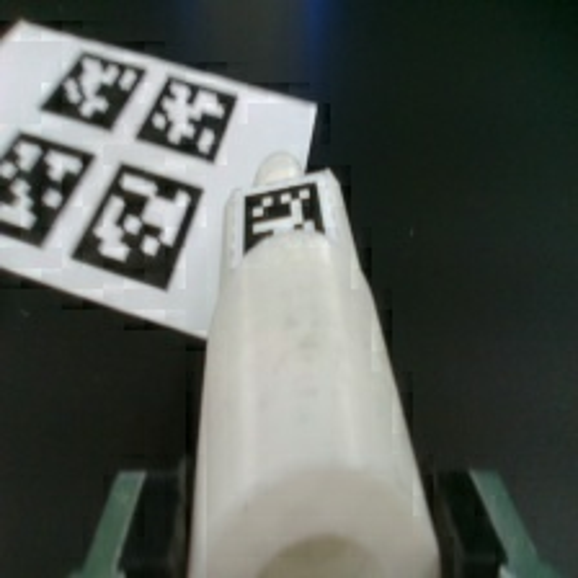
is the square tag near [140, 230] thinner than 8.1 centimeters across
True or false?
true
